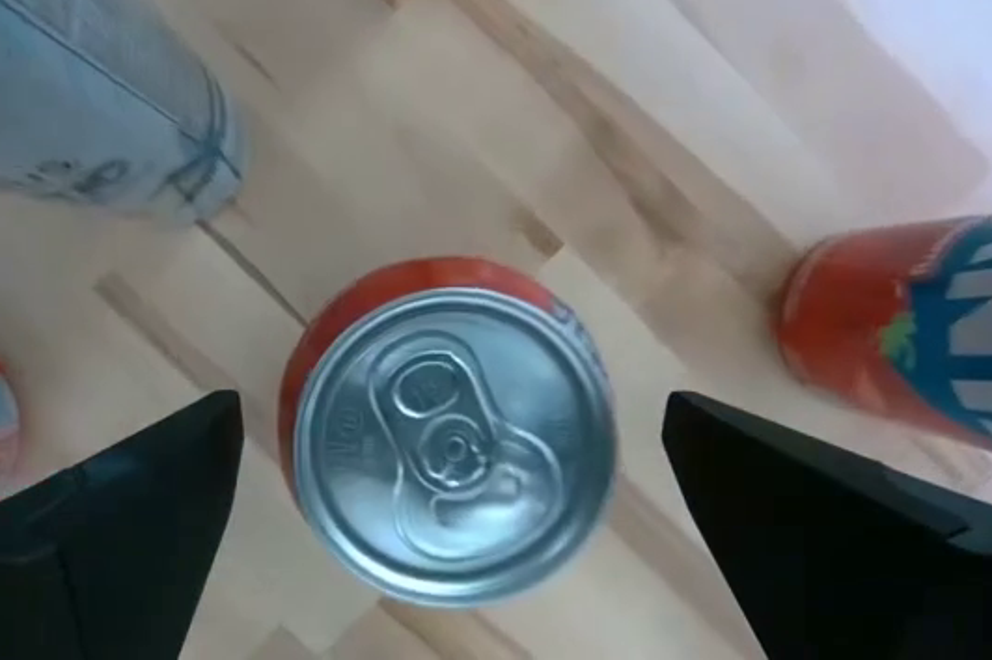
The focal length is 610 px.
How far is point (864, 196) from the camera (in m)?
0.22
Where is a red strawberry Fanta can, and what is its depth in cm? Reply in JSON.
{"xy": [894, 323], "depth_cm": 16.5}
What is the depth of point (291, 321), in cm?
22.1
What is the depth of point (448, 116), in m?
0.22
